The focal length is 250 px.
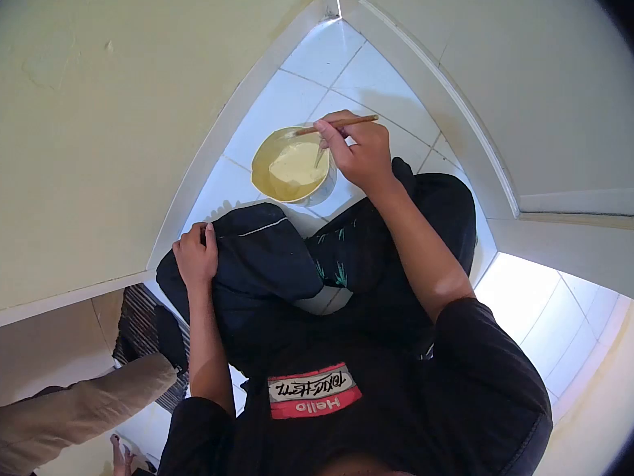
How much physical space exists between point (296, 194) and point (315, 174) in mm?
62

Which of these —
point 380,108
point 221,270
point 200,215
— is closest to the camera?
point 221,270

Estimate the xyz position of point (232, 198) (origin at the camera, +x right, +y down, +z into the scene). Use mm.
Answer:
(-223, -107, 634)

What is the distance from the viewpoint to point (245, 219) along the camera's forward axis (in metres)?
0.56

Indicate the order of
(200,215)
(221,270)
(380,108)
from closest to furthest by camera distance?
1. (221,270)
2. (380,108)
3. (200,215)

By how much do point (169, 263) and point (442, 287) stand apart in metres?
0.56

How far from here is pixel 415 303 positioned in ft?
1.45

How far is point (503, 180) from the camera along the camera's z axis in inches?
15.32

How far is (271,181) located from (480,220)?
53.5 centimetres

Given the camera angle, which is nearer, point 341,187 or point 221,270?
point 221,270

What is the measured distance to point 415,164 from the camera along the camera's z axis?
0.56m

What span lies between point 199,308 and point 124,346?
2.490ft

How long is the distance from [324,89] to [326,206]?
31.1 cm

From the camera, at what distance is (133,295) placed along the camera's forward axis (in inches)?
28.34

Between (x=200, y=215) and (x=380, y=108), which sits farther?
(x=200, y=215)

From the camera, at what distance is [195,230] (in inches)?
18.68

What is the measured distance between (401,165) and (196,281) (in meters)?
0.44

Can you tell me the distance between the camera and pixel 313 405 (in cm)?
26.5

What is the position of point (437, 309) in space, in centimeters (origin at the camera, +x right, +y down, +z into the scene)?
(20.0, 11.5, 36.3)

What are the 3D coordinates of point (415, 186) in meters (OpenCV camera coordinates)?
(0.179, -0.092, 0.422)

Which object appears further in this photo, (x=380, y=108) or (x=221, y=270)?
(x=380, y=108)

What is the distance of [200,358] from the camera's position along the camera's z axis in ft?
1.27

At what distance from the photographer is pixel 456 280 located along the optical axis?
0.34m
